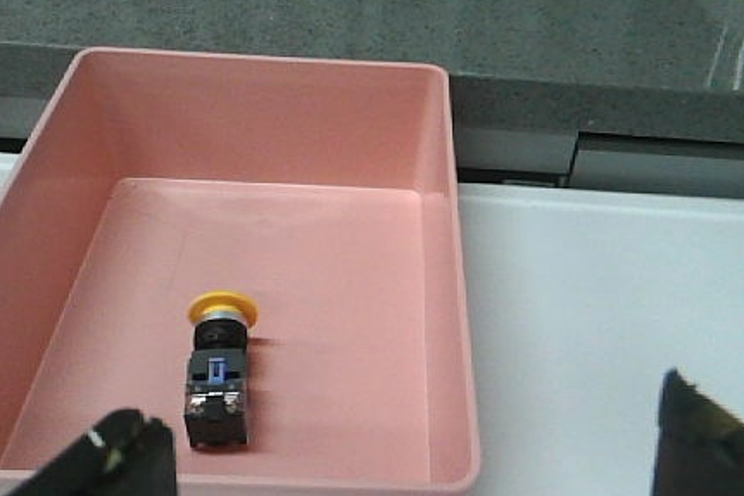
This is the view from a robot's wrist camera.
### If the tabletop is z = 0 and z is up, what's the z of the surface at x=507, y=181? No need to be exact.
It's 0 in up.

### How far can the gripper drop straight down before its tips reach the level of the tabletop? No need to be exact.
The drop is 11 in.

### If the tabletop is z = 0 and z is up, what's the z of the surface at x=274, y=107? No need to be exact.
Its height is 3 in.

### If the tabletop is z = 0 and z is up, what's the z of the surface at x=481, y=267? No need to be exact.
It's 0 in up.

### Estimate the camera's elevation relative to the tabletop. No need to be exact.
It's 15 in up.

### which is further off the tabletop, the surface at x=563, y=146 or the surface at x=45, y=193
The surface at x=45, y=193 is higher.

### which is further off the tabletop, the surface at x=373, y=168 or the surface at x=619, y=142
The surface at x=619, y=142 is higher.

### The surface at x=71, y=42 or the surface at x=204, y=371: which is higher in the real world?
It's the surface at x=71, y=42.

